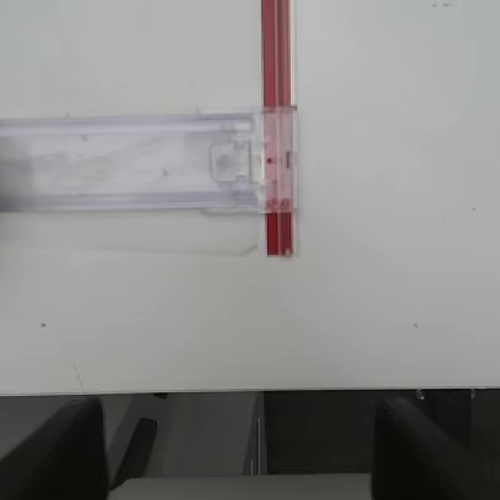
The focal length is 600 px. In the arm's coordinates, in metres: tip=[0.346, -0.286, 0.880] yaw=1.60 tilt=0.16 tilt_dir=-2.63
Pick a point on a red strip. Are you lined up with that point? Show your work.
Red strip: pixel (277, 68)
Spot straight below the gripper: (261, 289)
Offset right in the image ~ 0.004 m
Offset up in the image ~ 0.082 m
Image right, in the arm's axes = (cos(yaw), sin(yaw)) = (cos(1.60), sin(1.60)) = (-0.029, 1.000)
Image up, in the arm's axes = (-sin(yaw), cos(yaw)) = (-1.000, -0.029)
Move = offset right * image right + offset up * image up = 0.004 * (-0.029, 1.000) + 0.082 * (-1.000, -0.029) = (-0.082, 0.002) m
Target = tip + move = (0.346, -0.286) + (-0.082, 0.002) = (0.264, -0.284) m
Distance to move = sqrt((-0.082)**2 + 0.002**2) = 0.082 m
Lined up (within 0.02 m)? 0.082 >= 0.02, so no
